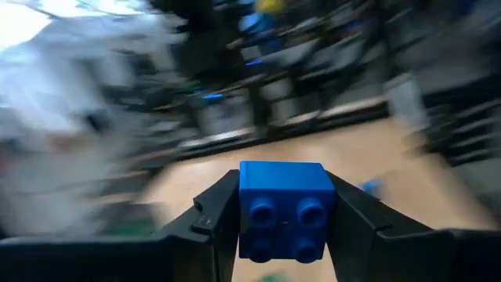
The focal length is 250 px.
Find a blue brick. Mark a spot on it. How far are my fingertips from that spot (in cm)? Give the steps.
Where the fingertips would meet: at (276, 187), depth ≈ 11.0 cm
Blue brick: at (283, 210), depth ≈ 8.4 cm
Forward = object depth − fingertip depth = 8.4 − 11.0 = -2.6 cm
Right of the fingertips ≈ 0.0 cm
Down from the fingertips ≈ 0.3 cm
Distance = √(forward² + right² + down²) = √((-2.6)² + 0.0² + 0.3²) = 2.6 cm
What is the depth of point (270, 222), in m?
0.08
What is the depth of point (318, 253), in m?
0.09
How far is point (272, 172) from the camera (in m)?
0.09
